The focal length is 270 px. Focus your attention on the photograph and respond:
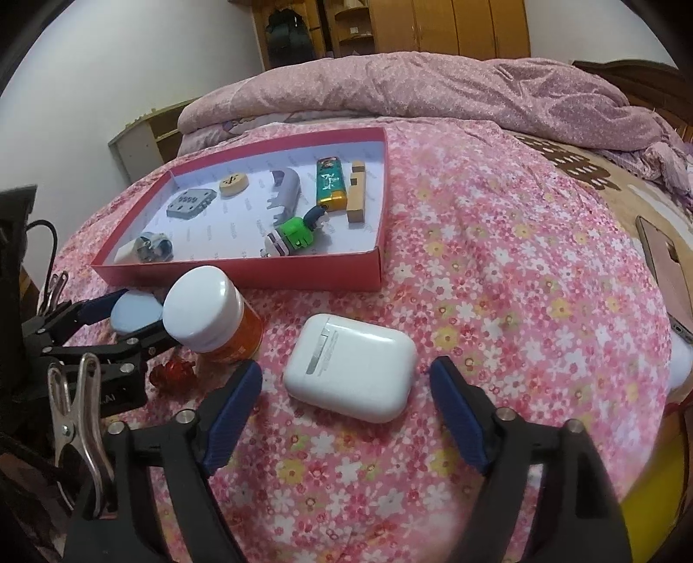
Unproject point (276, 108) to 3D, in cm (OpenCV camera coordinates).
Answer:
(-20.5, -52.9, 62.1)

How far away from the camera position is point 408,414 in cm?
10.7

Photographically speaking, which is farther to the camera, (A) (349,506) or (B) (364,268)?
(B) (364,268)

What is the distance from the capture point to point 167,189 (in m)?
0.274

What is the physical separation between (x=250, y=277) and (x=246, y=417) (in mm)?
82

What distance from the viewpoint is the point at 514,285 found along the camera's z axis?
12.8 cm

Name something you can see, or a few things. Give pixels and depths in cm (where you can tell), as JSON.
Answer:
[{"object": "small red trinket", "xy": [171, 374], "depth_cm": 12.0}, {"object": "white-capped orange bottle", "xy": [208, 315], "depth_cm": 10.5}, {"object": "red tray", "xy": [243, 272], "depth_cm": 14.4}, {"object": "white earbud case", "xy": [353, 368], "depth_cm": 10.6}, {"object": "rolled pink quilt", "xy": [412, 95], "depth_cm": 51.4}, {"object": "phone", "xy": [667, 277]}]

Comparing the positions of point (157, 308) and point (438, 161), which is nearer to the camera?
point (157, 308)

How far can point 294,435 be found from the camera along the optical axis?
0.355 ft

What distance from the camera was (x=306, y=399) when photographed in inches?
4.24

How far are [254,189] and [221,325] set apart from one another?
0.176 metres

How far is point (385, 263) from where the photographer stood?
158mm

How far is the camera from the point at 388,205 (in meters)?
0.191

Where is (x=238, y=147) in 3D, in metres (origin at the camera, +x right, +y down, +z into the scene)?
(-0.123, -0.163, 0.253)

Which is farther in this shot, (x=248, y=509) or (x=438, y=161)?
(x=438, y=161)

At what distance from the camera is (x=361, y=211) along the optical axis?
0.175 m

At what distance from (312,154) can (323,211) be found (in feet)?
0.436

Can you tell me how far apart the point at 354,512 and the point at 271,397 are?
0.069 metres
